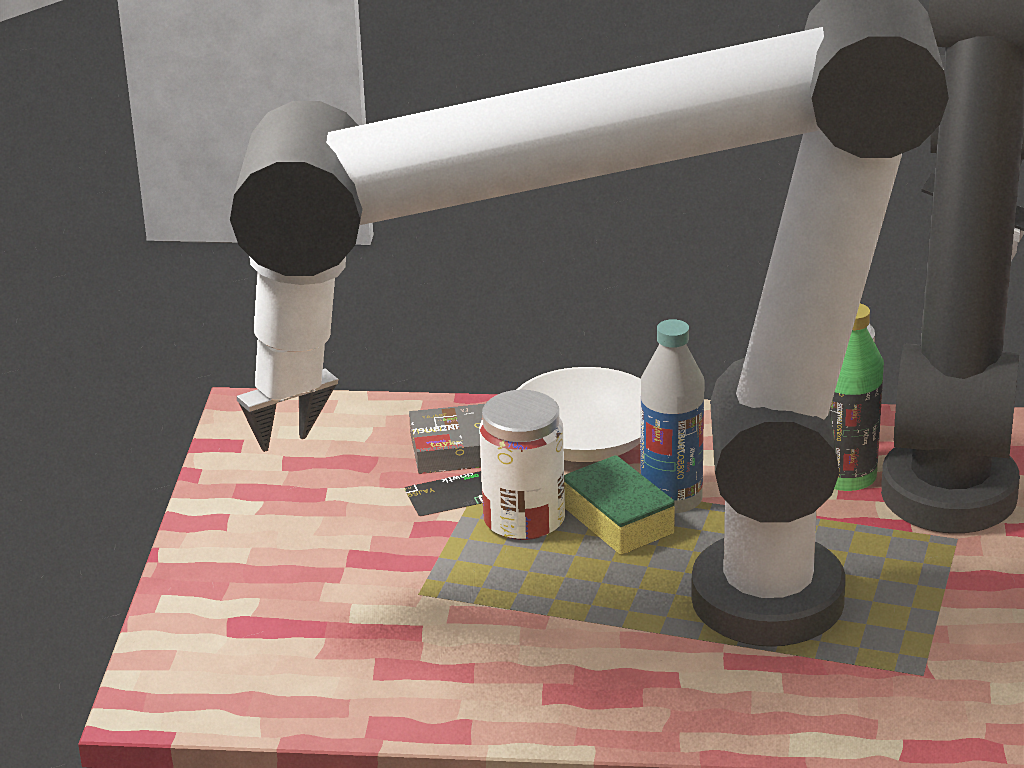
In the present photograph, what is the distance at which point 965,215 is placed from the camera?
2218 mm

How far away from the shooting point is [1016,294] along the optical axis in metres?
4.303

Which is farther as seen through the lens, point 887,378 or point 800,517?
point 887,378

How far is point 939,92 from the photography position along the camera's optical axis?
6.189ft

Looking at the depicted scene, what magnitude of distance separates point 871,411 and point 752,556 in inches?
10.12

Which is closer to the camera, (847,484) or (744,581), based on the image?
(744,581)

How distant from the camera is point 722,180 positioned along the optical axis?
4.714 meters

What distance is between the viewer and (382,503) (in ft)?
7.798

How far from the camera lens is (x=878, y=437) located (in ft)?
7.753

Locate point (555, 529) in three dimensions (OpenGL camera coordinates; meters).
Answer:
(0.042, -0.140, -2.330)

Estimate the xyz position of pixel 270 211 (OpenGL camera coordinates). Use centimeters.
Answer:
(-19.6, 14.0, -196.3)

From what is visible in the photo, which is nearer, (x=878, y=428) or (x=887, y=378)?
(x=878, y=428)

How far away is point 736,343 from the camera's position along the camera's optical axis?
418.5 centimetres

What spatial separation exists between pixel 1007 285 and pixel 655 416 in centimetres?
35.0

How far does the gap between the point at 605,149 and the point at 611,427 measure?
58.3 centimetres

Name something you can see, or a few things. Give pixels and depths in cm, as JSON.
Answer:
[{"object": "bowl", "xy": [594, 410], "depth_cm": 249.7}, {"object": "jar", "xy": [522, 464], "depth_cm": 226.4}]

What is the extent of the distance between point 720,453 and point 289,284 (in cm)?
39.4

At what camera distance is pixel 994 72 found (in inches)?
85.83
